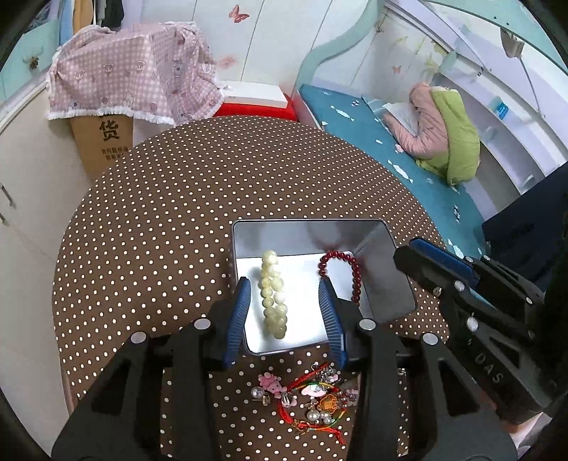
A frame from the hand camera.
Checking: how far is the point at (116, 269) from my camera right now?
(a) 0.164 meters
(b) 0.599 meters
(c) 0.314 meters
a
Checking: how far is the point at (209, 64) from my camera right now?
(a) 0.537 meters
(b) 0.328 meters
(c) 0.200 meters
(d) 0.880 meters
d
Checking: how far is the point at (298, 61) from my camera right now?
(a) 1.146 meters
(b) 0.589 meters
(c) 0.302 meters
a
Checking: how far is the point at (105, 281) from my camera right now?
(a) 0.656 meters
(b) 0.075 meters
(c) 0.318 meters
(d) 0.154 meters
d
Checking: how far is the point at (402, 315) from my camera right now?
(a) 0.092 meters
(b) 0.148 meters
b
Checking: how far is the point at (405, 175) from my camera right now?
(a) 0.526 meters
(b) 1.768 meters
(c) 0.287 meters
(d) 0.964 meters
d
